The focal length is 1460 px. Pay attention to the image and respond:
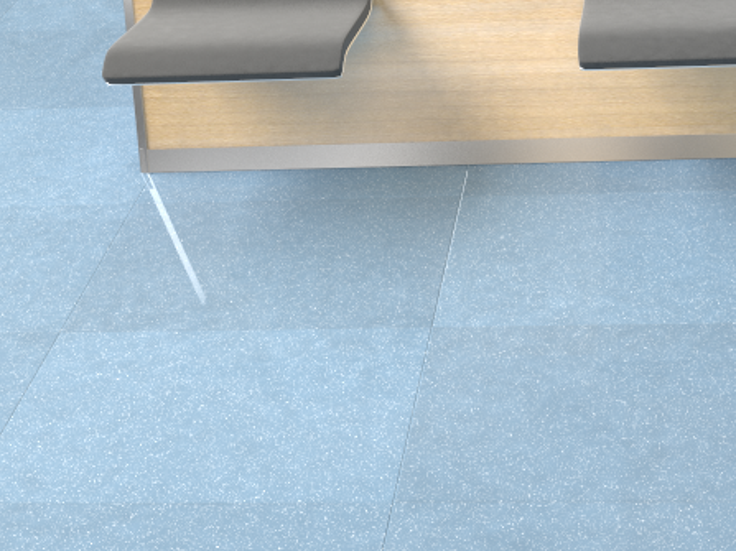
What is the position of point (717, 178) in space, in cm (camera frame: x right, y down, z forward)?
(76, -21, 312)

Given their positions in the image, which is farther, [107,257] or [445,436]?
[107,257]

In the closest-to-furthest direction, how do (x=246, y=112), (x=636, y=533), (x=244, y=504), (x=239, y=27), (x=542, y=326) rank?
(x=636, y=533) < (x=244, y=504) < (x=542, y=326) < (x=239, y=27) < (x=246, y=112)

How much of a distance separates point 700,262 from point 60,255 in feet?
4.45

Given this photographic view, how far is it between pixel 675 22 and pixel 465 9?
554mm

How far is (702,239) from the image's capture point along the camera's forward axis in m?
2.93

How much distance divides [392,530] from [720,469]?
1.78ft

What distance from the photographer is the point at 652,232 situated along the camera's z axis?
2.97m

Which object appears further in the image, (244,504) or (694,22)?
(694,22)

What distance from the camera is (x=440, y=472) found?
244 cm

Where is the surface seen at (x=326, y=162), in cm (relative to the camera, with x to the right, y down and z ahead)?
(-9, -26, 338)

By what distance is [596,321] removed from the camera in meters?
2.74

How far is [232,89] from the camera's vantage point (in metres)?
3.39

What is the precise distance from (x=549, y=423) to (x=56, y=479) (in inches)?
33.3

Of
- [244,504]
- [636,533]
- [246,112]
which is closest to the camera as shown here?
[636,533]

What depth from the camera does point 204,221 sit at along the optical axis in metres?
3.25

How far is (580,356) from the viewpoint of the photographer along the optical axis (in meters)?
2.66

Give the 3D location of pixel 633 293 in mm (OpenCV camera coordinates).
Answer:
(514, 35, 2801)

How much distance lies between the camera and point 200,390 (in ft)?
8.95

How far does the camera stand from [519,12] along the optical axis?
3211mm

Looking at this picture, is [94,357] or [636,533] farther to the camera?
[94,357]

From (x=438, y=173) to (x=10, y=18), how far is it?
1.69 metres

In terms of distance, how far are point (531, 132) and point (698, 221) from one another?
0.48 metres
